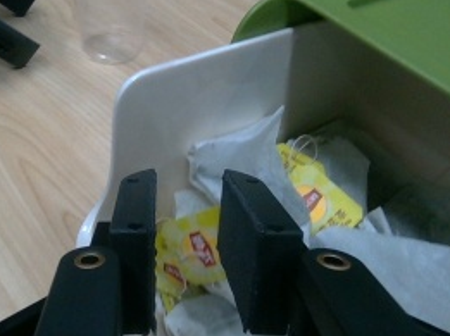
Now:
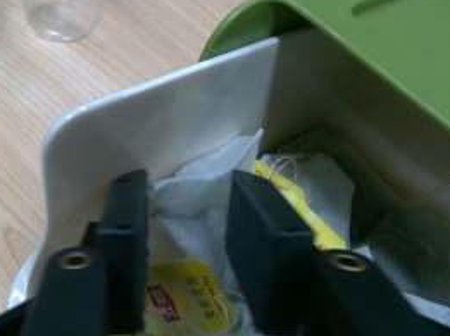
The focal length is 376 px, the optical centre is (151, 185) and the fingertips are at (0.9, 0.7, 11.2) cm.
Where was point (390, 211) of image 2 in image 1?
[404, 186]
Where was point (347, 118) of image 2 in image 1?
[362, 108]
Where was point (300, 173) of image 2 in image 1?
[320, 152]
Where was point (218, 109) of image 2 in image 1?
[245, 90]
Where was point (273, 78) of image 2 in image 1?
[291, 64]
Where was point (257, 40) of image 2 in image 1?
[275, 30]
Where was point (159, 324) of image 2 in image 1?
[198, 271]
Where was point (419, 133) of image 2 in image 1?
[428, 118]
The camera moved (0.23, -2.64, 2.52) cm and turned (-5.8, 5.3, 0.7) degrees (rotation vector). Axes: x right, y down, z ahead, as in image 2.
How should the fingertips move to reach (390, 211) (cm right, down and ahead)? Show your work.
Match in image 1: (404, 186)
Lens distortion: small
Corrected for the turn = (404, 186) rotated by (5.8, -5.3, -0.7) degrees = (357, 146)
Shift in y = 146 − 211 = -65 px
Pixels from centre = 146 − 185 = -39 px
Depth = (focal length × move down − pixels from centre × move ahead) / shift = (376 × (-2.64) − (-39) × 2.52) / (-65) = (-992.64 − (-98.28)) / (-65) = -894.36 / (-65) = 13.8 cm
Right of the camera = (x − centre x) × depth / focal length = (390 − 151) × 13.8 / 376 = 8.8 cm
Down from the camera = (y − centre y) × depth / focal length = (211 − 185) × 13.8 / 376 = 1.0 cm
Offset = (right, down, depth) − fingertips = (8.8, 1.0, 13.8) − (0.9, 0.7, 11.2) = (7.9, 0.3, 2.6) cm
Is that point where the fingertips would close? no
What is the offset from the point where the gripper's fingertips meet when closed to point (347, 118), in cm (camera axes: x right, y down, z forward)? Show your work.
Match in image 1: (362, 108)
Lens distortion: small
Corrected for the turn = (362, 108) rotated by (5.8, -5.3, -0.7) degrees = (322, 70)
Shift in y = 70 − 118 = -48 px
Pixels from centre = 70 − 185 = -115 px
Depth = (focal length × move down − pixels from centre × move ahead) / shift = (376 × (-2.64) − (-115) × 2.52) / (-48) = (-992.64 − (-289.8)) / (-48) = -702.84 / (-48) = 14.6 cm
Right of the camera = (x − centre x) × depth / focal length = (347 − 151) × 14.6 / 376 = 7.6 cm
Down from the camera = (y − centre y) × depth / focal length = (118 − 185) × 14.6 / 376 = -2.6 cm
Offset = (right, down, depth) − fingertips = (7.6, -2.6, 14.6) − (0.9, 0.7, 11.2) = (6.7, -3.3, 3.4) cm
Is that point where the fingertips would close? no
